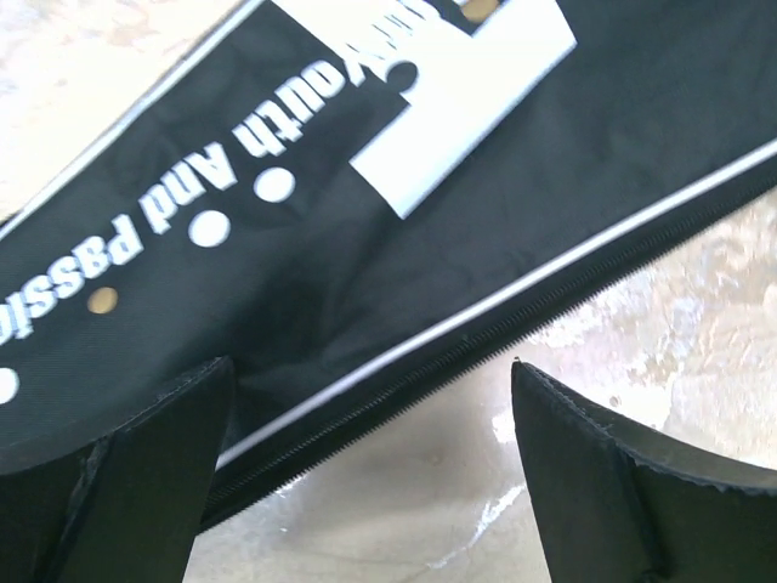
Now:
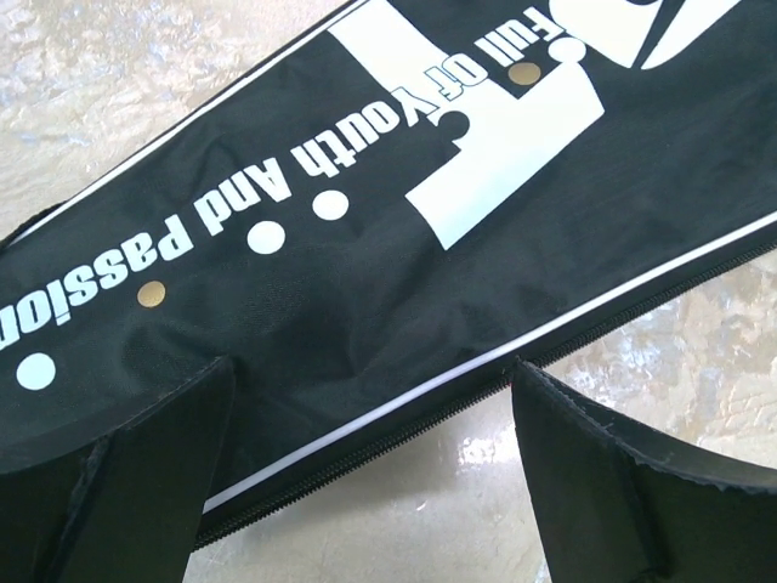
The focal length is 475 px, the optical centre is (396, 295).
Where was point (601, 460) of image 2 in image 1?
on the gripper
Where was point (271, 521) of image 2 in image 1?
hidden
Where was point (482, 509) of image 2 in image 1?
[420, 452]
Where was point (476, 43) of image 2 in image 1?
out of view
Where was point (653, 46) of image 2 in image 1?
out of view
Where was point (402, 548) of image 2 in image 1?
[334, 490]
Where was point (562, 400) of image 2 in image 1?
on the gripper
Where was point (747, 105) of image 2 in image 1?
out of view
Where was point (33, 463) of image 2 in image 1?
on the gripper
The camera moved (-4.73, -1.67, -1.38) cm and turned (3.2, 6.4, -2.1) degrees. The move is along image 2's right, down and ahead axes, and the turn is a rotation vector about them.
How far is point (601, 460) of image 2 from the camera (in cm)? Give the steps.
Same point in image 1: it moves with the camera, so can't triangulate
Depth by eye ≈ 8.5 cm
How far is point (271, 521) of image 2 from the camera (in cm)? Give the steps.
Same point in image 1: hidden, so can't triangulate
Depth by eye ≈ 17.6 cm
